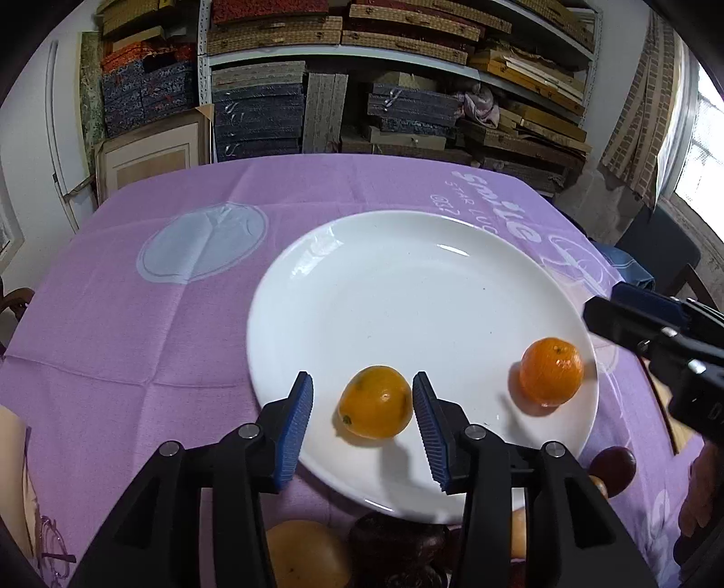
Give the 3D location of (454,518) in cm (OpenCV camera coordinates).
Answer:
(4.0, 9.3, 9.3)

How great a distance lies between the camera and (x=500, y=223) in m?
0.360

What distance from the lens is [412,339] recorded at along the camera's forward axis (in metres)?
0.198

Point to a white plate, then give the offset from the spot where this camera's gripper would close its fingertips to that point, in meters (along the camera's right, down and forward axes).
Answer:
(407,281), offset (0.039, -0.058, 0.107)

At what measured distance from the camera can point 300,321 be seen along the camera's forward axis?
0.189 meters

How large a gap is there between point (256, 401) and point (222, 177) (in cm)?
40.0

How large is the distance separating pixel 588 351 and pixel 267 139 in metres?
1.271

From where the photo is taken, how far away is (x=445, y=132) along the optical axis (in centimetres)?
105.2

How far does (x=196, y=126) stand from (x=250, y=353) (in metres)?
1.147

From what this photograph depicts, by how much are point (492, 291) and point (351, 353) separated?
0.146 meters

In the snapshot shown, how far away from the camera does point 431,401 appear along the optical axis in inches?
3.74

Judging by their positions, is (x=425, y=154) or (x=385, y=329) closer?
(x=385, y=329)

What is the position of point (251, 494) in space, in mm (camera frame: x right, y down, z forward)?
(-27, 45, 52)

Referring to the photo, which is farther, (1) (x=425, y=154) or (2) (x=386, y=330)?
(1) (x=425, y=154)

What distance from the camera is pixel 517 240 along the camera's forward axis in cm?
33.2

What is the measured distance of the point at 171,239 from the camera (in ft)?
0.869

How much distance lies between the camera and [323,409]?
0.152 m

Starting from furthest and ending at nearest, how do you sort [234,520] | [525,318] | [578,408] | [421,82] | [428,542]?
[421,82] > [525,318] > [578,408] > [428,542] > [234,520]
